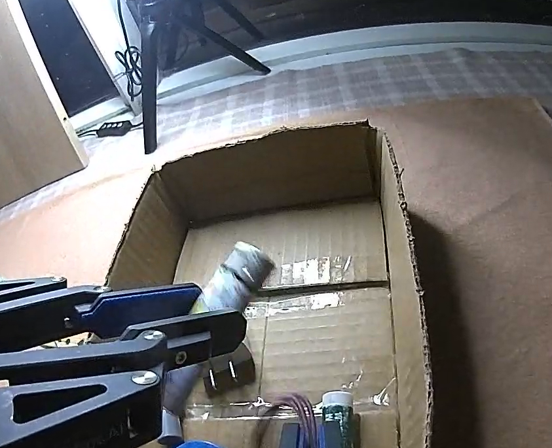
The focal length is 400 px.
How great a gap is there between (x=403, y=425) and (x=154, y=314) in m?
0.128

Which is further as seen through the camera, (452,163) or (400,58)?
(400,58)

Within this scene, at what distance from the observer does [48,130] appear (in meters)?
0.476

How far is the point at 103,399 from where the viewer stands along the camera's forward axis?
0.279 ft

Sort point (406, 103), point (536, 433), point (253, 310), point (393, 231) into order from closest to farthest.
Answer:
point (536, 433) → point (393, 231) → point (253, 310) → point (406, 103)

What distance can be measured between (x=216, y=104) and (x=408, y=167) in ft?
0.928

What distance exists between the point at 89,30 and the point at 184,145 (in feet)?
0.776

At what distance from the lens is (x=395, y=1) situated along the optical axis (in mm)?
489

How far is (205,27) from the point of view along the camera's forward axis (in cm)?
46.6

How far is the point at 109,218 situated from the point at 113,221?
0.011 m

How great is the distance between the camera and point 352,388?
200 mm

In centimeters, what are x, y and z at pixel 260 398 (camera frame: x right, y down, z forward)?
(-0.9, 9.7, 21.1)

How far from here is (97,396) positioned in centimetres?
9.2

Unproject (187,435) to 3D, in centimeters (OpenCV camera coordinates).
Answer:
(-5.4, 11.9, 20.6)

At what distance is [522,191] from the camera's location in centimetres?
26.8

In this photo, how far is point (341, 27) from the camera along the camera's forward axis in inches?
20.67

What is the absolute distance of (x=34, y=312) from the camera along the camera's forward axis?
139mm

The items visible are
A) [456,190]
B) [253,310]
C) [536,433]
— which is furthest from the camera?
[456,190]

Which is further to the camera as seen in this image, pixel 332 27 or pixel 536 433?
pixel 332 27

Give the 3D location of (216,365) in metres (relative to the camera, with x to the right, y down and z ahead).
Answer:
(-0.037, 0.084, 0.231)

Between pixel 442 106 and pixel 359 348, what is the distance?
274mm

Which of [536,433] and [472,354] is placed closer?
[536,433]

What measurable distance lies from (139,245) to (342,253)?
5.39 inches
